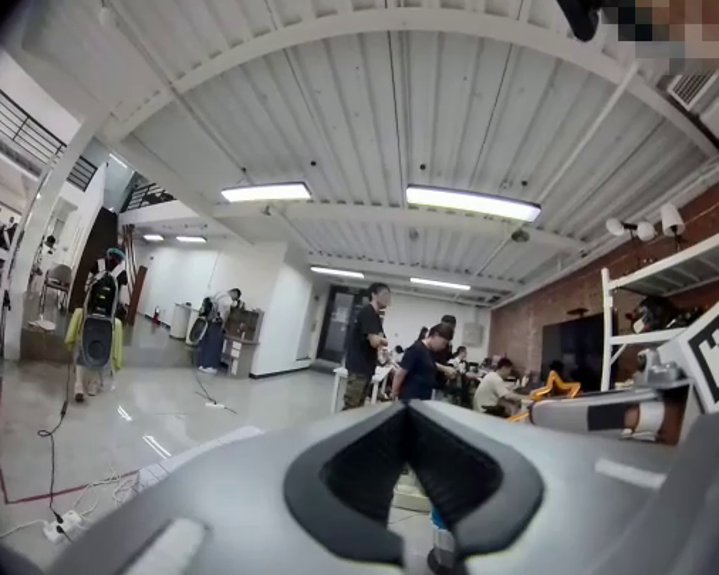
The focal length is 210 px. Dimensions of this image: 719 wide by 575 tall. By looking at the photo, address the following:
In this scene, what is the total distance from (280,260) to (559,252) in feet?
16.503

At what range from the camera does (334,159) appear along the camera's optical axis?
6.896 feet

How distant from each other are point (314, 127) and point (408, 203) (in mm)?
1374

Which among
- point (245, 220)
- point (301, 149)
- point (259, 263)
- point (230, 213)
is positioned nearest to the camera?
point (301, 149)

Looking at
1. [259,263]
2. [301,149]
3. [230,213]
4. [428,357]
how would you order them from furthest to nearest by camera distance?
1. [259,263]
2. [230,213]
3. [301,149]
4. [428,357]

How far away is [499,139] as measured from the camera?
1.321 m

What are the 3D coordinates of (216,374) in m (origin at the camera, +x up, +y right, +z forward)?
(-1.484, -2.595, 3.418)

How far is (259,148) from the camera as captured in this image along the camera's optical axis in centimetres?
211.4

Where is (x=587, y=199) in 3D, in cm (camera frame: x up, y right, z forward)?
(98.3, 228.5, 137.9)

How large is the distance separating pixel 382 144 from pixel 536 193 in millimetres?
1621

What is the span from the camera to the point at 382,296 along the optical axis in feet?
6.952

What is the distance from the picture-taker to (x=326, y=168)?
7.430ft

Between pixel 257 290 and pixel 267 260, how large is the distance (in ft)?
2.154

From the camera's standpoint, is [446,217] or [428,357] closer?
[428,357]

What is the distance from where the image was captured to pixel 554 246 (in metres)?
2.096

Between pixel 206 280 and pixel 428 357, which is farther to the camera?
pixel 206 280

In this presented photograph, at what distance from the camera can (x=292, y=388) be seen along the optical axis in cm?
375.5

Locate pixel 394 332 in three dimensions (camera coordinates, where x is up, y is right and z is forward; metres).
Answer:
(-1.026, 0.768, 4.692)

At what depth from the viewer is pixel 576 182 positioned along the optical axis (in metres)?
1.293

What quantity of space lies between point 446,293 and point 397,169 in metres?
3.250

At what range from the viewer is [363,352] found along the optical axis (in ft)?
6.540

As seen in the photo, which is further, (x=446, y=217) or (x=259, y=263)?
(x=259, y=263)

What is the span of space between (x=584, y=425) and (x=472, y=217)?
280.5 centimetres
